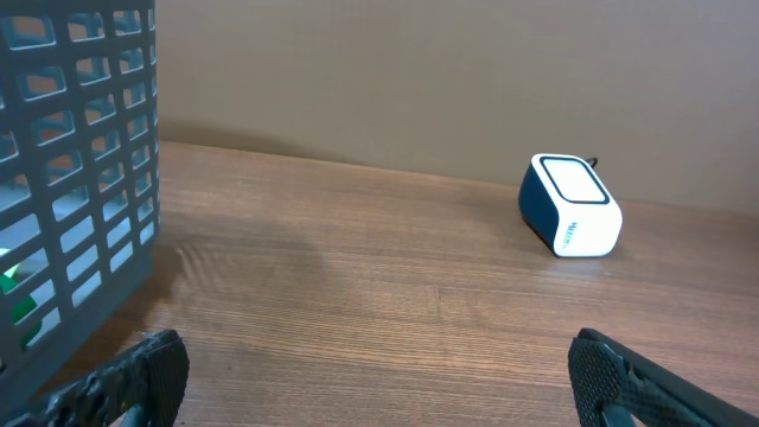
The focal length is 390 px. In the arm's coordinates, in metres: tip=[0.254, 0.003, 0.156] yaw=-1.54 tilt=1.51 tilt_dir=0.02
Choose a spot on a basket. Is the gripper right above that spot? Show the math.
Basket: at (80, 197)
Going straight down, the gripper lands: below the image
Error right in the image ~ -0.177 m
Error up in the image ~ 0.142 m
Image right, in the arm's axes = (cos(yaw), sin(yaw)) = (cos(-1.54), sin(-1.54)) = (0.031, -1.000)
Image up, in the arm's axes = (-sin(yaw), cos(yaw)) = (1.000, 0.031)
Move = error right * image right + error up * image up = -0.177 * (0.031, -1.000) + 0.142 * (1.000, 0.031) = (0.137, 0.181) m
Goal = tip + move = (0.254, 0.003) + (0.137, 0.181) = (0.391, 0.184) m
Length of the move = sqrt(0.137**2 + 0.181**2) = 0.227 m
Lined up (within 0.02 m)? 0.227 >= 0.02, so no
